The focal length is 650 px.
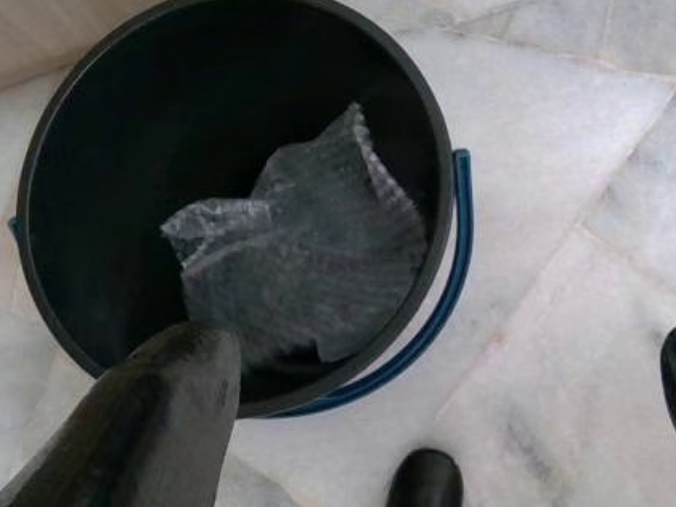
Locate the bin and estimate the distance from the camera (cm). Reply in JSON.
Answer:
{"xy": [85, 108], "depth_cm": 46.8}

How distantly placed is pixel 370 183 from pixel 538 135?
0.214m

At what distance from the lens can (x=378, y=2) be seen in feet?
2.440

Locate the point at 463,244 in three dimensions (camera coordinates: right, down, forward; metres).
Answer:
(0.084, -0.004, 0.434)

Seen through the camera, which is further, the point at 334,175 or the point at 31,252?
the point at 334,175

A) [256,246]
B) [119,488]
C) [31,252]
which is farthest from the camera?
[256,246]

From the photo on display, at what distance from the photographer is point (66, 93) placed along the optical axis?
0.452m

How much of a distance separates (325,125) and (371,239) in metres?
0.141

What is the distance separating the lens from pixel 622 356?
621 millimetres

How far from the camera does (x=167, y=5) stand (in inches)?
17.73

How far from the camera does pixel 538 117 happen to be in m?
0.687

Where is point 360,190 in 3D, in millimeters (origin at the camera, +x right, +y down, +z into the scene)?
(21, -57, 616)

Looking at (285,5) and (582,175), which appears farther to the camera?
(582,175)

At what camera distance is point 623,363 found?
24.37 inches

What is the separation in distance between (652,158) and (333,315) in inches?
14.22

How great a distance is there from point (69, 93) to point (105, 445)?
0.439 meters

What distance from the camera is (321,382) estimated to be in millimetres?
395

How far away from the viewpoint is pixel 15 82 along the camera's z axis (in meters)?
0.756
